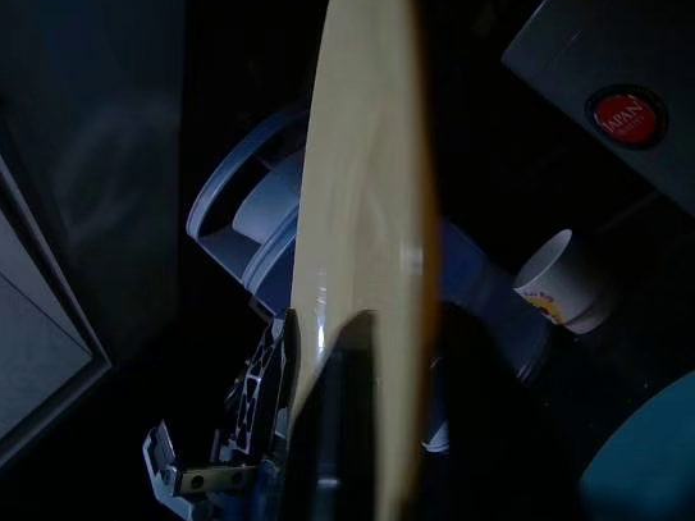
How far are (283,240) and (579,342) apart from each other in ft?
1.044

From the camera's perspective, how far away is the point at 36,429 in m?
1.306

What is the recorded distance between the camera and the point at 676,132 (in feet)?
0.918

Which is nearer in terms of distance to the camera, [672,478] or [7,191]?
[672,478]

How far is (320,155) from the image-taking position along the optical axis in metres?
0.209

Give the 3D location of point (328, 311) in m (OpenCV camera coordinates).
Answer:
(-0.008, 0.021, 0.211)

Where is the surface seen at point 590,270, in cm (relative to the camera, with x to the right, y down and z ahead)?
(23.4, 1.0, 48.6)

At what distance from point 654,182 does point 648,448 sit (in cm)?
16.6

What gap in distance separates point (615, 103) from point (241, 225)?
1.283ft

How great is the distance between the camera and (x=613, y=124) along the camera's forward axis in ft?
0.981

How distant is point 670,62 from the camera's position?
26.0 cm

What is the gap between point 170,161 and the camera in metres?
0.852

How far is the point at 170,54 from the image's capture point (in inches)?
26.25

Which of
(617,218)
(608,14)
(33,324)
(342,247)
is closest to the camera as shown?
(342,247)

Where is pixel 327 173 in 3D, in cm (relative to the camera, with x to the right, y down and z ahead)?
(-0.8, -3.5, 20.4)

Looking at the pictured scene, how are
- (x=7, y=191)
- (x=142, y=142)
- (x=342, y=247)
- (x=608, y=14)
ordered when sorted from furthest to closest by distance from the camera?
(x=142, y=142) → (x=7, y=191) → (x=608, y=14) → (x=342, y=247)

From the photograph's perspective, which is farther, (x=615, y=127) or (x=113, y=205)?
(x=113, y=205)

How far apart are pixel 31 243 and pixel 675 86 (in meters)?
0.806

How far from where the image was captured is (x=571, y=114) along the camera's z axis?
1.054 feet

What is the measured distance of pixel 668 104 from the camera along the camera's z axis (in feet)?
0.891

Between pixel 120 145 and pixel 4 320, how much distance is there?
0.538 m

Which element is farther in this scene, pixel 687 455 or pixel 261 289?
pixel 261 289
